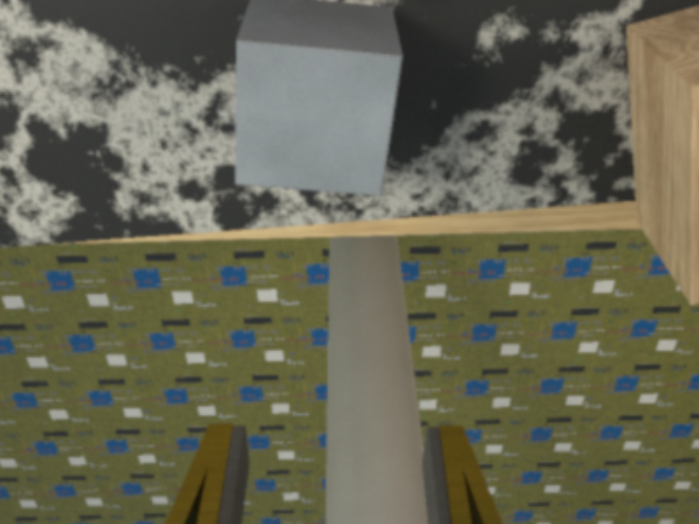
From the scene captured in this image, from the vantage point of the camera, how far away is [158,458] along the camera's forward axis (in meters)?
1.58

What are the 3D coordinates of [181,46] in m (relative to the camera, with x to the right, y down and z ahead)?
(-0.066, -0.085, 0.267)

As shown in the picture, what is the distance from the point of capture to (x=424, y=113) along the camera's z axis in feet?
0.94

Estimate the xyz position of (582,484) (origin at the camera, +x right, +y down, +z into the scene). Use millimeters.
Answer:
(565, 538, 1670)

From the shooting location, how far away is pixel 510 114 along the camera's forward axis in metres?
0.29

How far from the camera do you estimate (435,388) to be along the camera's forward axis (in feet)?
4.77

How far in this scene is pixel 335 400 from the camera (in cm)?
65.5

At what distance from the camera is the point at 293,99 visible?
224 mm

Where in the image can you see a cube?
(316, 93)

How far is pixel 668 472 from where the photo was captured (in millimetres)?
1646

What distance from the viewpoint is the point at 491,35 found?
0.27 m
